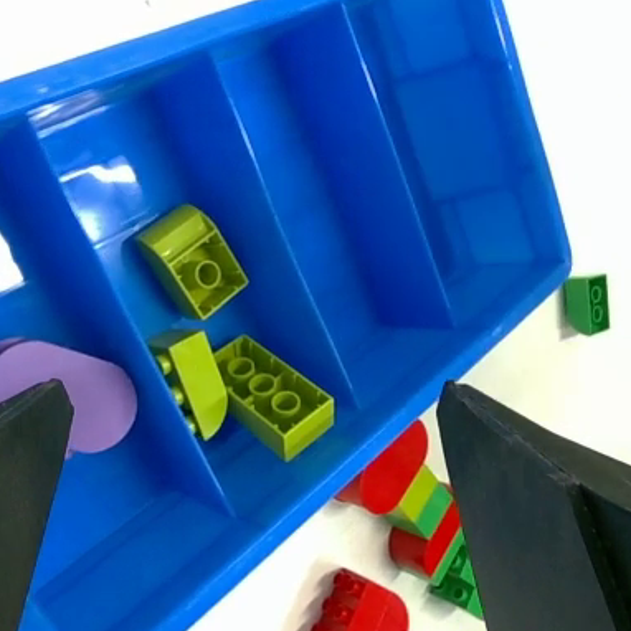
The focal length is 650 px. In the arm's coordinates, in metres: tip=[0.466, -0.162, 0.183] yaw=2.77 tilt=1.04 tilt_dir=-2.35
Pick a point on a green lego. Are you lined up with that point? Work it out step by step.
Green lego: at (187, 253)
Going straight down, the gripper lands at: (75, 376)
Error right in the image ~ 0.053 m
Error up in the image ~ 0.054 m
Image right, in the arm's axes = (cos(yaw), sin(yaw)) = (cos(2.77), sin(2.77)) = (-0.932, 0.363)
Image up, in the arm's axes = (-sin(yaw), cos(yaw)) = (-0.363, -0.932)
Move = error right * image right + error up * image up = 0.053 * (-0.932, 0.363) + 0.054 * (-0.363, -0.932) = (-0.069, -0.031) m
New position = tip + move = (0.466, -0.162) + (-0.069, -0.031) = (0.397, -0.193) m
Length of the move = sqrt((-0.069)**2 + (-0.031)**2) = 0.076 m
Lined up (within 0.02 m)? 0.076 >= 0.02, so no
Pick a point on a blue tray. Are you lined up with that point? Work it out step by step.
Blue tray: at (342, 116)
Going straight down, the gripper lands at: (75, 376)
Error right in the image ~ 0.137 m
Error up in the image ~ 0.132 m
Image right, in the arm's axes = (cos(yaw), sin(yaw)) = (cos(2.77), sin(2.77)) = (-0.932, 0.363)
Image up, in the arm's axes = (-sin(yaw), cos(yaw)) = (-0.363, -0.932)
Move = error right * image right + error up * image up = 0.137 * (-0.932, 0.363) + 0.132 * (-0.363, -0.932) = (-0.176, -0.073) m
New position = tip + move = (0.466, -0.162) + (-0.176, -0.073) = (0.290, -0.235) m
Length of the move = sqrt((-0.176)**2 + (-0.073)**2) = 0.191 m
Lined up (within 0.02 m)? 0.191 >= 0.02, so no
